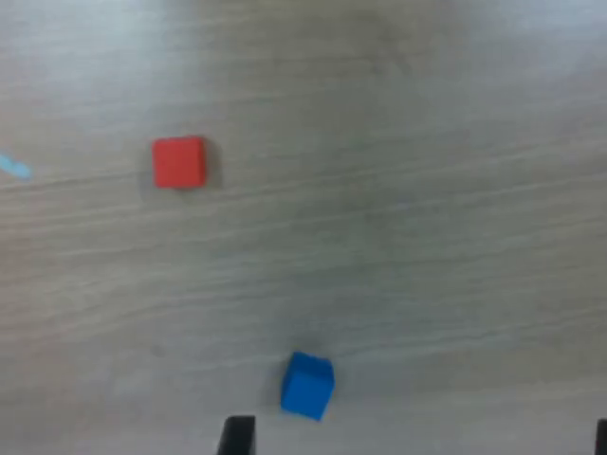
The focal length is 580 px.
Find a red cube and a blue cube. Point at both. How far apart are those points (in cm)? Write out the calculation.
Red cube: at (180, 163), depth ~ 30.8 cm
Blue cube: at (306, 385), depth ~ 33.2 cm
Gap across the image ~ 14.1 cm
Depth gap = 33.2 - 30.8 = 2.4 cm
Straight-line distance = sqrt(gap across the image**2 + depth gap**2) = sqrt(14.1**2 + 2.4**2) = 14.3 cm
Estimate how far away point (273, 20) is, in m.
0.320
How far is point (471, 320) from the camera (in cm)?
35.5
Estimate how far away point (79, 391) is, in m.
0.361
